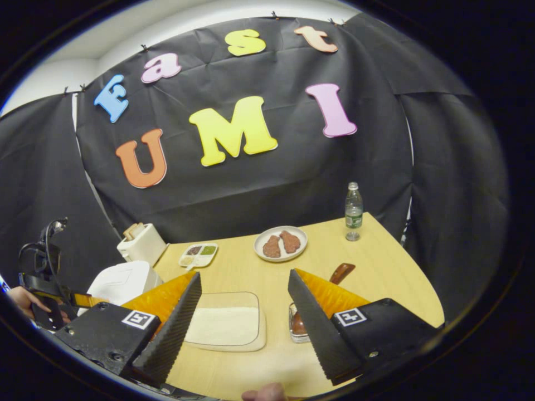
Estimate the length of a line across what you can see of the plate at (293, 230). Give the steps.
Physical size: about 20.7 cm
Edges: (255, 250), (307, 237)
Apparent size = sqrt((307 - 255)^2 + (250 - 237)^2) = 54 px
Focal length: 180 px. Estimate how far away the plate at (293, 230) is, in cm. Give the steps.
Distance = focal length * physical size / apparent size = 180 * 20.7 / 54 = 69.0 cm
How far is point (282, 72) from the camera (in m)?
0.62
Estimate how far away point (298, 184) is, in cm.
78.0
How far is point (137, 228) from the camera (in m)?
0.72
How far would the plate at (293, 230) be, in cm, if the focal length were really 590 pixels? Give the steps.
Distance = focal length * physical size / apparent size = 590 * 20.7 / 54 = 226.2 cm
